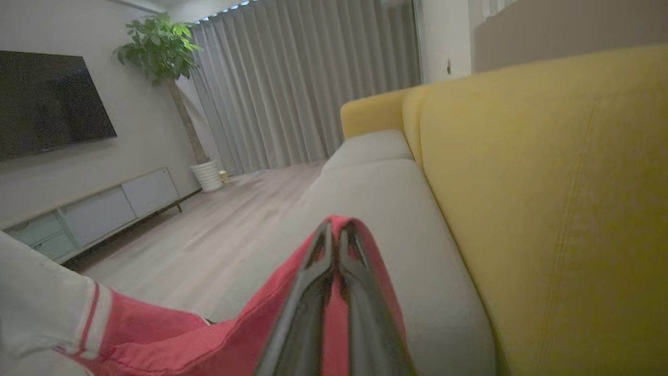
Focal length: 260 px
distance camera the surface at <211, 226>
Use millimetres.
2089 mm
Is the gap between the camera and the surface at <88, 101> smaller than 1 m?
No
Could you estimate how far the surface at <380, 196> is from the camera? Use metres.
0.880 m
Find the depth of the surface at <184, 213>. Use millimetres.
2639 mm
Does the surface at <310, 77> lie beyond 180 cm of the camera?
Yes
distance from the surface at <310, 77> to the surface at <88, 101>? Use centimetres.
234.2 cm
